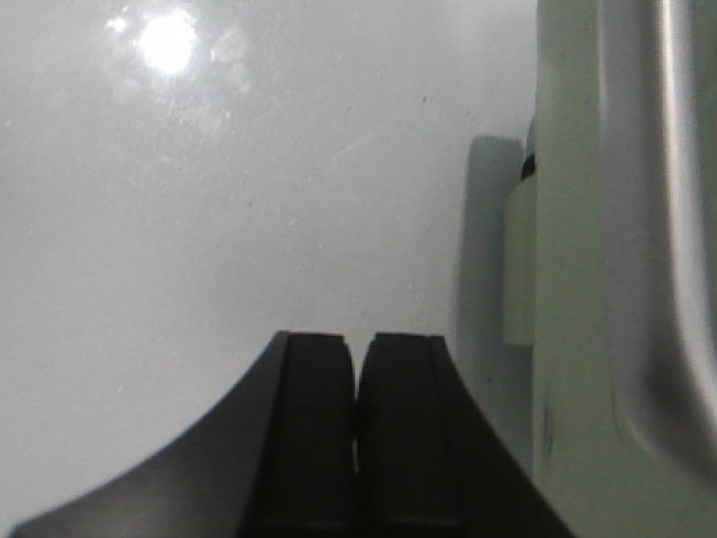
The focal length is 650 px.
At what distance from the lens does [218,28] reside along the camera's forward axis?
0.329 m

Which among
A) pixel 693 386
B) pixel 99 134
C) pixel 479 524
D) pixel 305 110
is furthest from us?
pixel 305 110

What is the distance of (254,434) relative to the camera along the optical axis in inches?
3.32

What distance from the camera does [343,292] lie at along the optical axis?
0.327m

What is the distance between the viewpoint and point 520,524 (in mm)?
73

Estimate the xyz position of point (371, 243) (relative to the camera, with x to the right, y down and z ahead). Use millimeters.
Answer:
(7, -13, 335)

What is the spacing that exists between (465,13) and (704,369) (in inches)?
11.79

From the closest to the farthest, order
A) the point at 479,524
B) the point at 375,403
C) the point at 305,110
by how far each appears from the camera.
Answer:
1. the point at 479,524
2. the point at 375,403
3. the point at 305,110

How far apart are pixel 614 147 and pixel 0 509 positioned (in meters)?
0.272

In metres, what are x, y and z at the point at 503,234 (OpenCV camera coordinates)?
(0.080, -0.019, 0.357)

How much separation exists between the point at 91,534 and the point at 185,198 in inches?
10.31

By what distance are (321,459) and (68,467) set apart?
239 mm

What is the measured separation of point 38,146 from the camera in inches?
11.71

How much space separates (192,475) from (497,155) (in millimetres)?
317

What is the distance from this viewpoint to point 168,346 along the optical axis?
0.300 metres

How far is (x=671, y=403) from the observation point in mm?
126

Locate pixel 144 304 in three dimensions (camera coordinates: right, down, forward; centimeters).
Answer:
(-9.8, 1.6, 30.0)

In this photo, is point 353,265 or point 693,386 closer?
point 693,386

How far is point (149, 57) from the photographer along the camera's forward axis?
12.50 inches

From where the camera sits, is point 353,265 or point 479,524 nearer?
point 479,524

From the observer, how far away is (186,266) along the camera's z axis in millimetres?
308

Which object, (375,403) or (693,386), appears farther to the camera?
(693,386)

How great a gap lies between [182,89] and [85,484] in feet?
0.611
